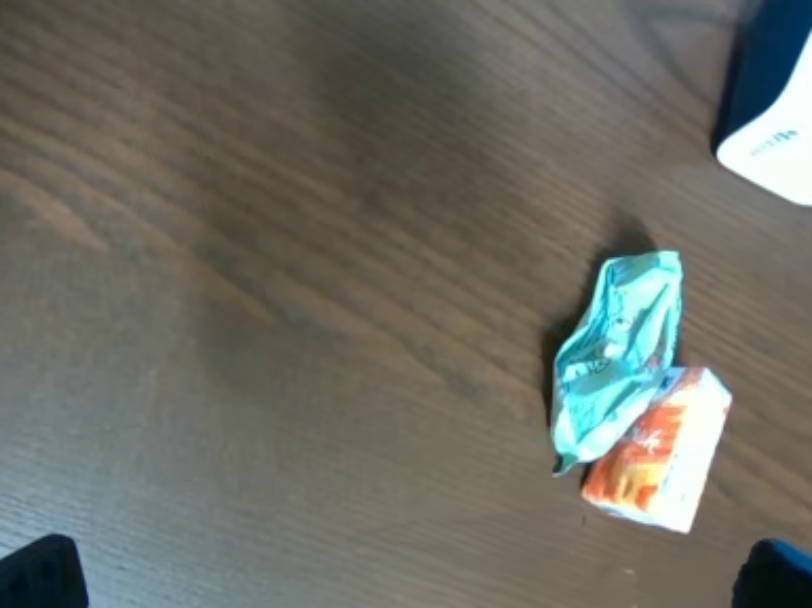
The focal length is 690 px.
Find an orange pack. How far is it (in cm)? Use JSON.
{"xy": [646, 480], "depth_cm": 32.0}
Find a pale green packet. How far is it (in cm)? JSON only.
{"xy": [614, 362], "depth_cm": 33.6}
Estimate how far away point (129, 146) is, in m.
0.293
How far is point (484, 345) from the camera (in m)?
0.339
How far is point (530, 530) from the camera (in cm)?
33.7
